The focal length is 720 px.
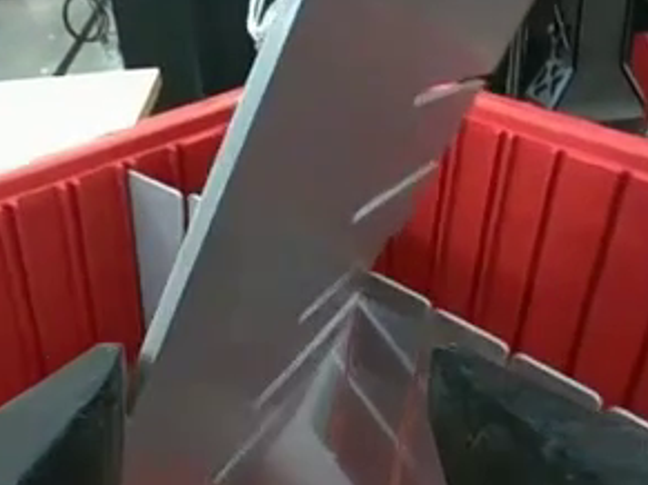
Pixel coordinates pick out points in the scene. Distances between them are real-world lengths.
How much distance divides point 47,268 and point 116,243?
0.04m

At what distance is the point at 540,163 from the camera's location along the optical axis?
374 millimetres

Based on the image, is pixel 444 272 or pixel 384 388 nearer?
pixel 384 388

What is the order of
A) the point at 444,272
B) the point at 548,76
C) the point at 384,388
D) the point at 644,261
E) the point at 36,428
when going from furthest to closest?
1. the point at 548,76
2. the point at 444,272
3. the point at 644,261
4. the point at 384,388
5. the point at 36,428

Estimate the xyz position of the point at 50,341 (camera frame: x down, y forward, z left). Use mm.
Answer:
(48, 331, 132)

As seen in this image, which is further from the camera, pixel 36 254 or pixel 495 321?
pixel 495 321

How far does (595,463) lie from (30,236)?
11.38 inches

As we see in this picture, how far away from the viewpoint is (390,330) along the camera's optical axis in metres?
0.26

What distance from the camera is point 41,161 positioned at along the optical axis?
0.32 meters

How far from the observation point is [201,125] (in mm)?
377

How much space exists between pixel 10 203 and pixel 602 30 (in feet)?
1.34

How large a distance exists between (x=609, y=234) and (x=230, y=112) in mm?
196

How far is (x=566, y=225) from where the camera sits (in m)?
0.37

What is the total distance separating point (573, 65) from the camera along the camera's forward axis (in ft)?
1.74

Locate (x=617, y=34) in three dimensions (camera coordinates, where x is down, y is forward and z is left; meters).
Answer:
(-0.141, 0.524, -0.196)

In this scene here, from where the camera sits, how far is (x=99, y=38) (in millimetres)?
4138

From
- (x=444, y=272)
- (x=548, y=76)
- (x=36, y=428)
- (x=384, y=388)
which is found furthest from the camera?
(x=548, y=76)

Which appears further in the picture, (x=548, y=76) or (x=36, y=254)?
(x=548, y=76)

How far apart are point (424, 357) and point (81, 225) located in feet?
0.56

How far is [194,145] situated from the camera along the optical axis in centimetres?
36.9

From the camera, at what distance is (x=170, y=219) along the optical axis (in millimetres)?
328

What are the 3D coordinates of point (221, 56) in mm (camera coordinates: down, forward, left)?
(-634, 2447, 354)

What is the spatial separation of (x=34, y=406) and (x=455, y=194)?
0.35 metres
